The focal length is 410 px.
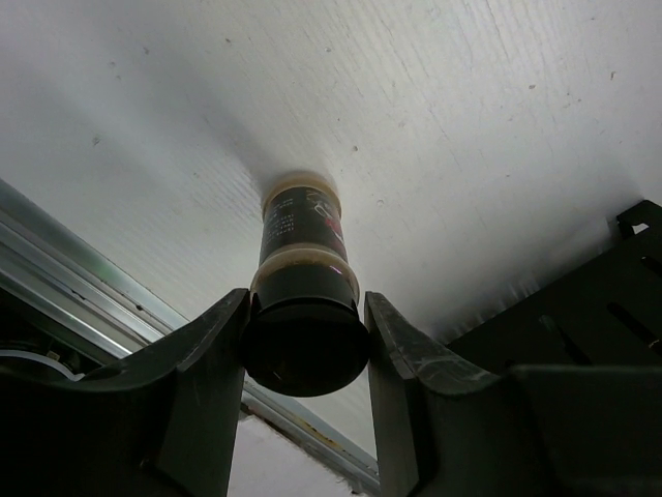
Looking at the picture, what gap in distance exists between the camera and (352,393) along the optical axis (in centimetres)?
30.7

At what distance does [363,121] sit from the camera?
0.642 feet

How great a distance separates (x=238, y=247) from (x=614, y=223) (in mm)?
236

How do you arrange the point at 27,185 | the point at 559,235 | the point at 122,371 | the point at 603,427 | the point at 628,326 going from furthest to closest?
the point at 559,235, the point at 628,326, the point at 27,185, the point at 122,371, the point at 603,427

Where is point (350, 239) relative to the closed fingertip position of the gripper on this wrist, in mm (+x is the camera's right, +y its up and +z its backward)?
(21, 24, -82)

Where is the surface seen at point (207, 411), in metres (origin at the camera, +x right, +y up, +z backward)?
(-0.026, -0.036, -0.092)

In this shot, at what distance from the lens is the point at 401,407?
79 mm

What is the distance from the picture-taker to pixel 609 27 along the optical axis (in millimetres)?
190

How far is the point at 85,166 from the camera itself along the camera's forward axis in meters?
0.186

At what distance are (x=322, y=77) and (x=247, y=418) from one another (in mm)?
245

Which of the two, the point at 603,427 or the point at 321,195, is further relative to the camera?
the point at 321,195

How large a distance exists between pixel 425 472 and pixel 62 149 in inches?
7.67

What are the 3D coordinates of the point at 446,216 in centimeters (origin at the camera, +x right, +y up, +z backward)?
(7.1, 2.0, -23.3)

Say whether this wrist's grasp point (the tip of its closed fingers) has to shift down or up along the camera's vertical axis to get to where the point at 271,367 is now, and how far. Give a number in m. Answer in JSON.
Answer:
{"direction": "down", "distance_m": 0.018}

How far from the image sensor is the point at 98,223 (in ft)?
0.663

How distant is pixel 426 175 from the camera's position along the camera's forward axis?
0.217m

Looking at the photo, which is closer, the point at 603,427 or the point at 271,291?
the point at 603,427

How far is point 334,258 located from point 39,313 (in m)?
0.190

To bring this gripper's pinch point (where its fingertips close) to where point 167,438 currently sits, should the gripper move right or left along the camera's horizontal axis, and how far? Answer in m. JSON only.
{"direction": "left", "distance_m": 0.021}

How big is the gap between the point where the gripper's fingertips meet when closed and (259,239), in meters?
0.082

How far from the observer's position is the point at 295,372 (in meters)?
0.126

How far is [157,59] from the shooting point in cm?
16.8

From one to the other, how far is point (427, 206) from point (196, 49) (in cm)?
14.0

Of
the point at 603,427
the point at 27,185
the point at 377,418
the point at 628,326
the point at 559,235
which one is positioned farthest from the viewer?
the point at 559,235

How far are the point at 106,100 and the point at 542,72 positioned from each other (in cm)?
20.3

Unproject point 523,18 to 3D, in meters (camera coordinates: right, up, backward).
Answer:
(0.091, 0.106, -0.182)

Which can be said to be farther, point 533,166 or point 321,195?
point 533,166
